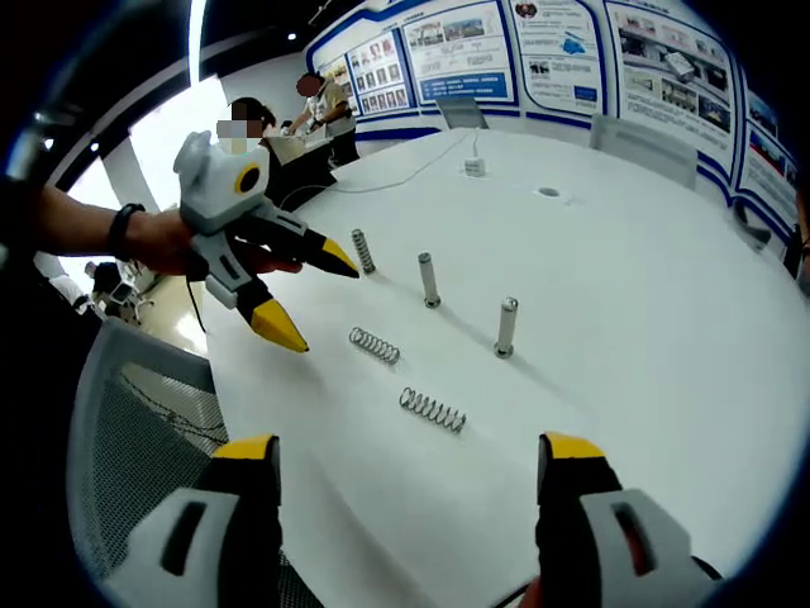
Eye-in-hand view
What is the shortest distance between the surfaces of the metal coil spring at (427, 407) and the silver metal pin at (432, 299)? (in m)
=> 0.09
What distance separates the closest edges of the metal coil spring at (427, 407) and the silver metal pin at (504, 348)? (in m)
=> 0.06
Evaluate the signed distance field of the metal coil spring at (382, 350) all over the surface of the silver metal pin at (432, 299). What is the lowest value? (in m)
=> 0.06
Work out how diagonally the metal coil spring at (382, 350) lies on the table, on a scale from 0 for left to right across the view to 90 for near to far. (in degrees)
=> 38
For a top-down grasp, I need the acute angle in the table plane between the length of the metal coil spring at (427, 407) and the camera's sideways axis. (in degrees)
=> 33
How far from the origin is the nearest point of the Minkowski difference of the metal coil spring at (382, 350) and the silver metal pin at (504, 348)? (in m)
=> 0.08
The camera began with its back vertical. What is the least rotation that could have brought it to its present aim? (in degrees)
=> 44
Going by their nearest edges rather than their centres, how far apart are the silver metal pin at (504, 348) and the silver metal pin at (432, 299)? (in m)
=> 0.08
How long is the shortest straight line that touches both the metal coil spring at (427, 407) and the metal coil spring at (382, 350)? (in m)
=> 0.03
